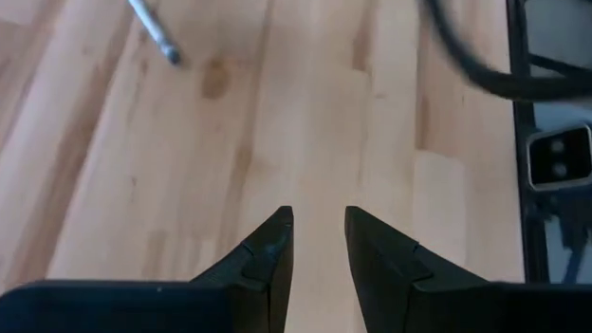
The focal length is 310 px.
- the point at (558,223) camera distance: 22.9 cm
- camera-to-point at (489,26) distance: 29.1 cm
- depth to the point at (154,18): 21.8 cm
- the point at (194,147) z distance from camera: 20.3 cm
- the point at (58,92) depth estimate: 19.3 cm
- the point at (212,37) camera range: 22.6 cm
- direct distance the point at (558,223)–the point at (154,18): 33.4 cm
